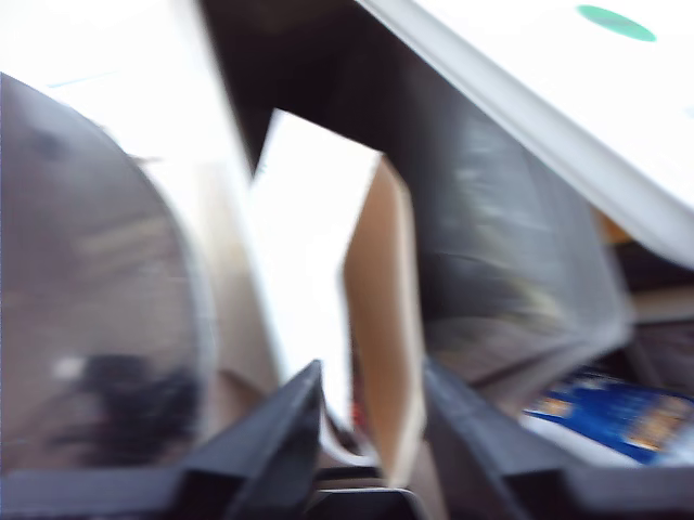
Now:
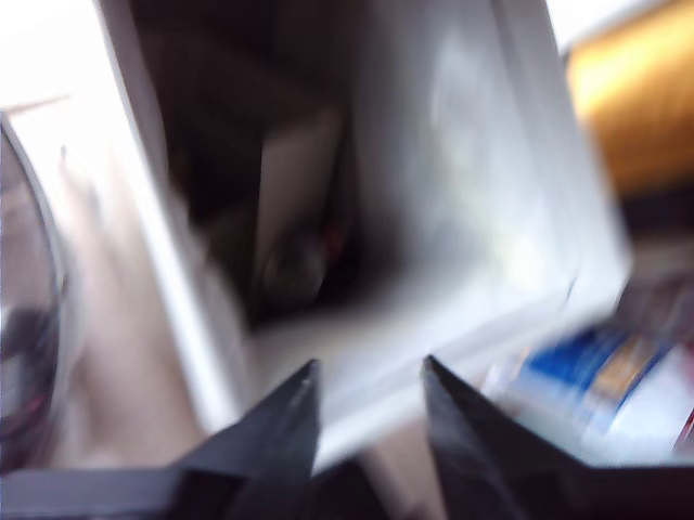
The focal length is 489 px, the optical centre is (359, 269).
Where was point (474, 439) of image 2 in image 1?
on the gripper
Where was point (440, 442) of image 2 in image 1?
on the gripper
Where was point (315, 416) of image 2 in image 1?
on the gripper
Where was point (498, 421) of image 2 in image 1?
on the gripper
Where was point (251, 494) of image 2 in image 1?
on the gripper
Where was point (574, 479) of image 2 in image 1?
on the gripper
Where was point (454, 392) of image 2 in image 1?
on the gripper
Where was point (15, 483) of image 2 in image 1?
on the gripper
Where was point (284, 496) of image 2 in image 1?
on the gripper
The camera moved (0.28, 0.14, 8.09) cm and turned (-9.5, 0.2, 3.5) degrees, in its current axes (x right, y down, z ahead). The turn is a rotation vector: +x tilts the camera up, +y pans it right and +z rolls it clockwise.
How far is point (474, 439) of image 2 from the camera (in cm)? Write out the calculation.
Same point in image 1: it moves with the camera, so can't triangulate
Depth by eye: about 8.9 cm
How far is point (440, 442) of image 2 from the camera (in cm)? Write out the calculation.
Same point in image 1: it moves with the camera, so can't triangulate
Depth by eye: about 11.2 cm
